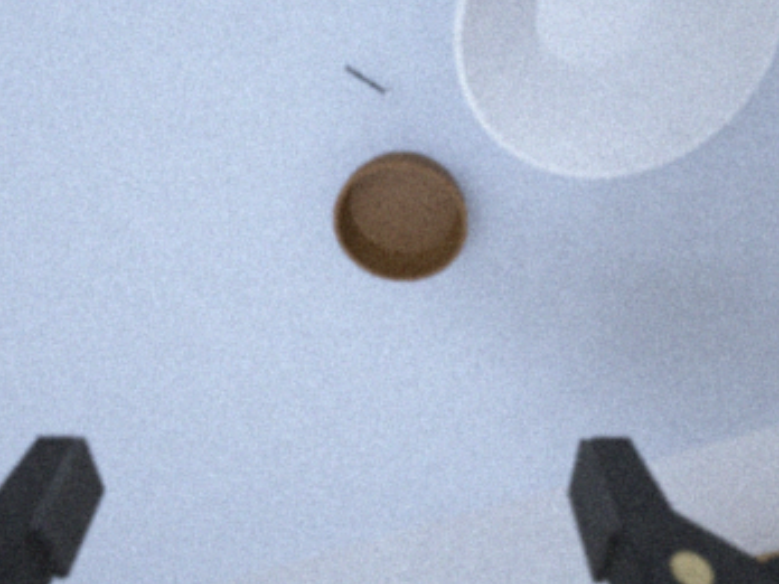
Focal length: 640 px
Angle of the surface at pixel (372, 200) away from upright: 90°
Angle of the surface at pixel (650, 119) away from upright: 33°
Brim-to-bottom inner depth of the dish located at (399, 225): 22 millimeters
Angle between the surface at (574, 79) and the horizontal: 55°
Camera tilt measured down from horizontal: 55°
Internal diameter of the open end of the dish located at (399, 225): 64 millimeters
